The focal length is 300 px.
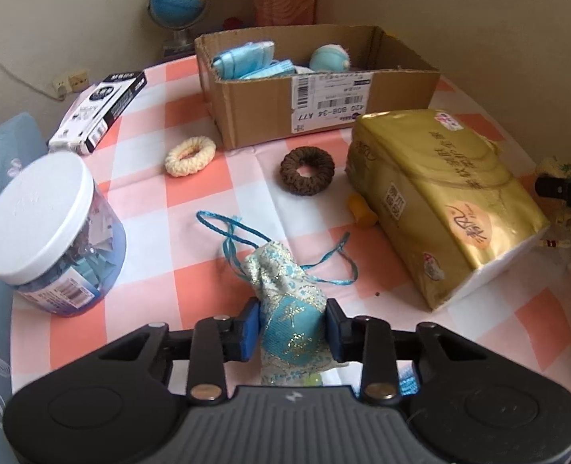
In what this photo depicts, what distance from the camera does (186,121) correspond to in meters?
0.283

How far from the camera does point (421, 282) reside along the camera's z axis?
0.566ft

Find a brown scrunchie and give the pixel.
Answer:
[306, 169]

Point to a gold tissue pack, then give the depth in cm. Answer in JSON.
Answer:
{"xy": [440, 201], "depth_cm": 14.5}

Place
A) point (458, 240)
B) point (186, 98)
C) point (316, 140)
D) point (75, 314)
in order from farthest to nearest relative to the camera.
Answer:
point (186, 98) > point (316, 140) > point (75, 314) > point (458, 240)

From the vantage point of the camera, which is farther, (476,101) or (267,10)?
(267,10)

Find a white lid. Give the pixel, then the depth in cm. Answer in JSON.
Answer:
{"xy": [45, 229], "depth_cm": 12.5}

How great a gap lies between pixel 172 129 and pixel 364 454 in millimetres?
305

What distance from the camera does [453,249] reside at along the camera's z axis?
137 millimetres

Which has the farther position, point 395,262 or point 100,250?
point 395,262

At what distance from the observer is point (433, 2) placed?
1.076 ft

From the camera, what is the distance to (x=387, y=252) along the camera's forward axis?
19.6 centimetres

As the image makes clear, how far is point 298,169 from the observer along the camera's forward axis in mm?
240

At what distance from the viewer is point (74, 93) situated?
928mm

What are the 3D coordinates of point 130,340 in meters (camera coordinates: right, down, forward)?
(-0.049, 0.034, 0.080)

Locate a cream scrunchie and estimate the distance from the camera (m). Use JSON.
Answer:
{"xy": [190, 155], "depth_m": 0.251}

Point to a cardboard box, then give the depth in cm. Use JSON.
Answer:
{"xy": [320, 98], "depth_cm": 23.0}

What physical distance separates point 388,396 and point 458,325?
143mm

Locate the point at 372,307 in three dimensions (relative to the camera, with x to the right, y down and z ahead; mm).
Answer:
(53, 46, 174)

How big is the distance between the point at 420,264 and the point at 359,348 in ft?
0.313

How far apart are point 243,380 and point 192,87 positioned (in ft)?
1.074

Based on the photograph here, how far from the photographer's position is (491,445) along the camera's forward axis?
34mm

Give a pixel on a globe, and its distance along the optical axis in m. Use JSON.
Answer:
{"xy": [178, 1], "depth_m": 0.686}
